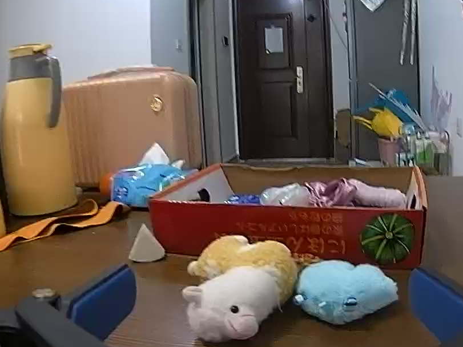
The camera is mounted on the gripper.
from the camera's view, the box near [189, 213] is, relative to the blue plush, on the left.
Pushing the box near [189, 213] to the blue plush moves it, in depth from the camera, closer
